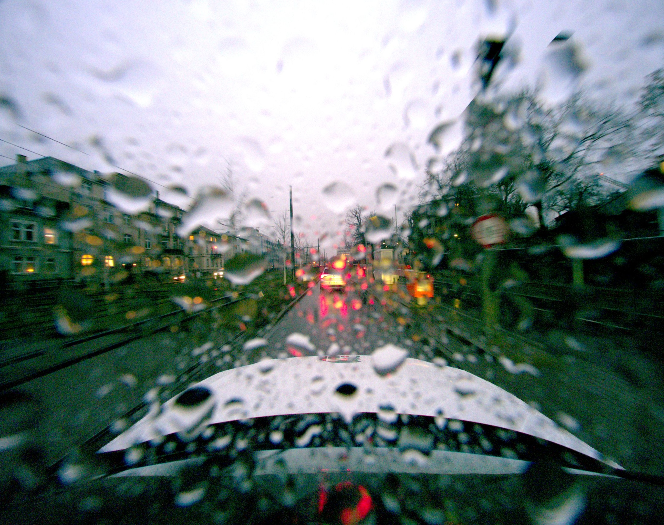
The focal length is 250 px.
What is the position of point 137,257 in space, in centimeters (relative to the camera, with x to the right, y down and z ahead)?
(-3794, -63, 4725)

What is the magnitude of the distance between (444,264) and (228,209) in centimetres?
792

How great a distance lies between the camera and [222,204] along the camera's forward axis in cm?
917

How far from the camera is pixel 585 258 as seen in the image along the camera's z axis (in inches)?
446

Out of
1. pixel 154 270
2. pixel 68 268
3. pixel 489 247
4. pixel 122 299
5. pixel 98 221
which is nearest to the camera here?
pixel 489 247

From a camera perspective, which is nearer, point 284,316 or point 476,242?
point 476,242

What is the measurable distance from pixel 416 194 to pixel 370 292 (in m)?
8.76

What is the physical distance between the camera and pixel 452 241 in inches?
170

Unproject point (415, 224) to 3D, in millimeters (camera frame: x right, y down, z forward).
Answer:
(1394, -635, 4375)

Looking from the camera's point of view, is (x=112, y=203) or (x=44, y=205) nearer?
(x=44, y=205)

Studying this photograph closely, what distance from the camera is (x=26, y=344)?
5.33 metres

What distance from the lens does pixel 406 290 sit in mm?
8659

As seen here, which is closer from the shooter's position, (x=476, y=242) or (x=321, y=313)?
(x=476, y=242)

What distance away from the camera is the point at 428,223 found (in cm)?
438

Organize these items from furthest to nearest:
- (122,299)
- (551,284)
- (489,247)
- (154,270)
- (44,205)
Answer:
(154,270), (44,205), (122,299), (551,284), (489,247)

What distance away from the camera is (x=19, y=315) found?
10.1 metres

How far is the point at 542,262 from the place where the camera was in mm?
13682

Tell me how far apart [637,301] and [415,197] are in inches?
365

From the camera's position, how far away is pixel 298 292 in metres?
13.0

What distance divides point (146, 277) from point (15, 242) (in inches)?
739

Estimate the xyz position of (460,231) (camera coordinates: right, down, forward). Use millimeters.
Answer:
(2142, -497, 4291)

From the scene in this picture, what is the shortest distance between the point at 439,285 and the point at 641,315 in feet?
22.3

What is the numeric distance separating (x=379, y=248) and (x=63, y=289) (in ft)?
133
